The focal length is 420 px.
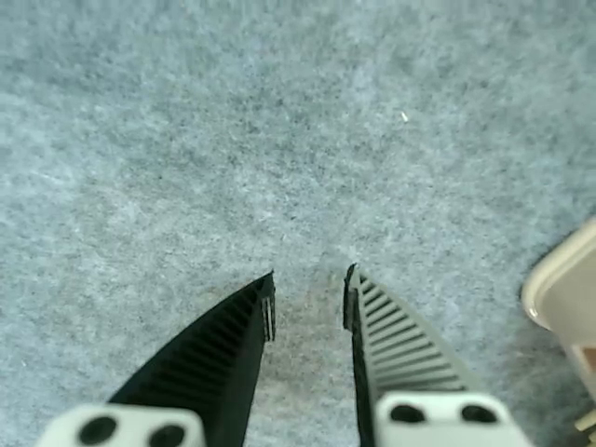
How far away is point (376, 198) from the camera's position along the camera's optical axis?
0.408 ft

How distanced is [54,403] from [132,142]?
136 mm

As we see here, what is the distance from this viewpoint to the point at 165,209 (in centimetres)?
12.9

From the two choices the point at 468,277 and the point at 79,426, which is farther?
the point at 468,277

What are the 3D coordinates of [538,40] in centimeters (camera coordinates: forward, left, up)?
(10.0, -5.7, 4.3)

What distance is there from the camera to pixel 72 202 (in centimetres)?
12.9

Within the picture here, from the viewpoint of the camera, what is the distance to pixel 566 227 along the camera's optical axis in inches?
5.03

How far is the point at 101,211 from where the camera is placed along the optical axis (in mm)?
130

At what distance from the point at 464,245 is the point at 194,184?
8.5 cm

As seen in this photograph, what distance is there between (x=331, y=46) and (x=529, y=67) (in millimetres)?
49

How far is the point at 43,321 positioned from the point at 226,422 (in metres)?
0.113

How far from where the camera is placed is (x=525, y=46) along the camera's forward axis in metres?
0.101

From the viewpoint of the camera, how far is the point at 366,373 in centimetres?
8.4

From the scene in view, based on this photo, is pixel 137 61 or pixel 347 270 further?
pixel 347 270

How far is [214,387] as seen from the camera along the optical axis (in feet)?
0.275

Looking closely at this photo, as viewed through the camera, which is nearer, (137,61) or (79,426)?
(79,426)

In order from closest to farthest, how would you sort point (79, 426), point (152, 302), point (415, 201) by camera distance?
point (79, 426) < point (415, 201) < point (152, 302)

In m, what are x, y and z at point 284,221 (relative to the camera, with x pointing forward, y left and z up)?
(0.130, 0.004, 0.000)

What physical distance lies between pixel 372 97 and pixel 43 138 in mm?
91

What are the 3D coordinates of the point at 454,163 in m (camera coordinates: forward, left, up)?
(0.118, -0.044, 0.017)

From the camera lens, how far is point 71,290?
14.9 cm

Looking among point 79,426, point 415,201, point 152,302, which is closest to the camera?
point 79,426

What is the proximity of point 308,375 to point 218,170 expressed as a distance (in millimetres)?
94
